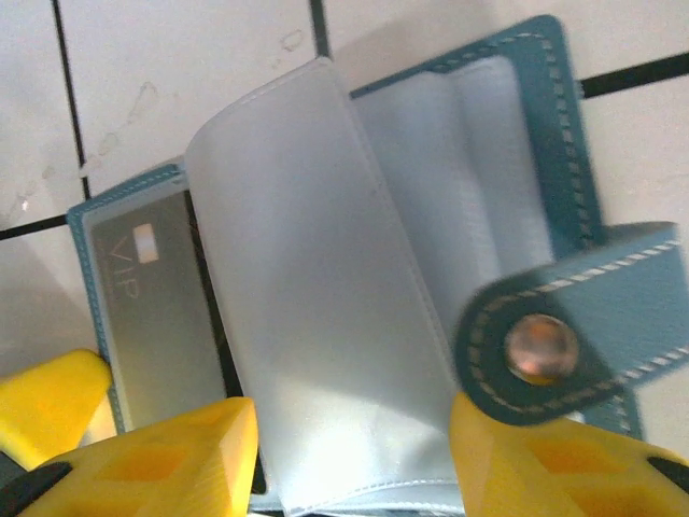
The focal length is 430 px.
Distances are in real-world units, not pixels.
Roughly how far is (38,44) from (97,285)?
0.092 m

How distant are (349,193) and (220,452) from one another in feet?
0.173

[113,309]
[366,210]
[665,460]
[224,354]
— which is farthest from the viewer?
[113,309]

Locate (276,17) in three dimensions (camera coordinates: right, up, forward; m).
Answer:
(-0.018, 0.063, 0.109)

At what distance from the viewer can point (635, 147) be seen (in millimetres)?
79

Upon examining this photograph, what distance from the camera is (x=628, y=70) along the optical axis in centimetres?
7.8

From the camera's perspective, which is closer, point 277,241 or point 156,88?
point 277,241

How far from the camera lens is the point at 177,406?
0.419ft

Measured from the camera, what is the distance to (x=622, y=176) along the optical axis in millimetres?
80

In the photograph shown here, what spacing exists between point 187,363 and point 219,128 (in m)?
0.068

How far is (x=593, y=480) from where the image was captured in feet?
0.192

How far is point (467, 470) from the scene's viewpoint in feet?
0.277

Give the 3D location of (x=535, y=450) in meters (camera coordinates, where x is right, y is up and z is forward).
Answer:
(0.031, -0.030, 0.068)

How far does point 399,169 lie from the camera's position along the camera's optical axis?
0.086 metres

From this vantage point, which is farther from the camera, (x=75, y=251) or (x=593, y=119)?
(x=75, y=251)

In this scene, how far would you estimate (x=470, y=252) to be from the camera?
85mm

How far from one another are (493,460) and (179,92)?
0.410 feet
